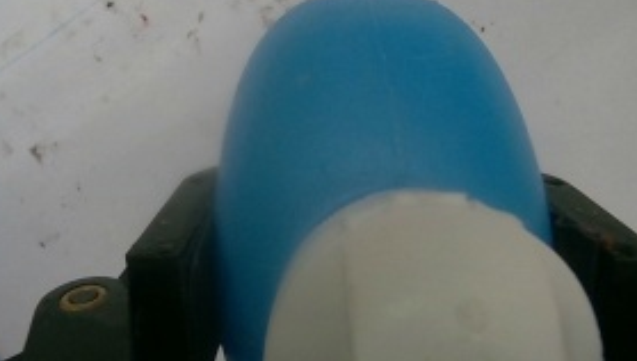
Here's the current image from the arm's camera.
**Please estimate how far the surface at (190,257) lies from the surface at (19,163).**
7.7 inches

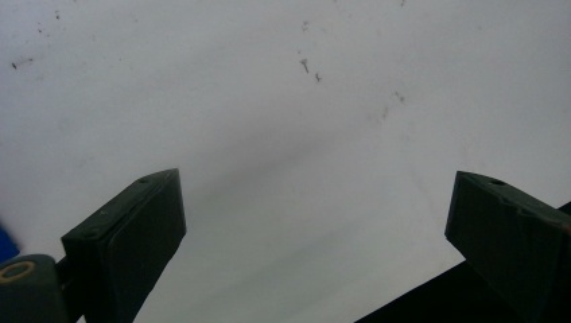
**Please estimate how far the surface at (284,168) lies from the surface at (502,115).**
5.7 inches

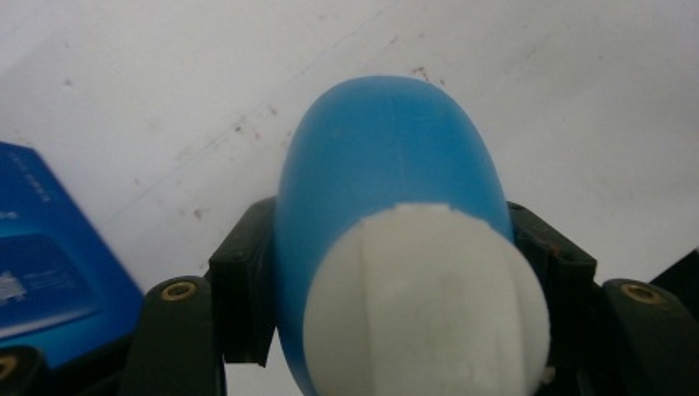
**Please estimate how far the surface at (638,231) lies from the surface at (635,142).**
2.8 inches

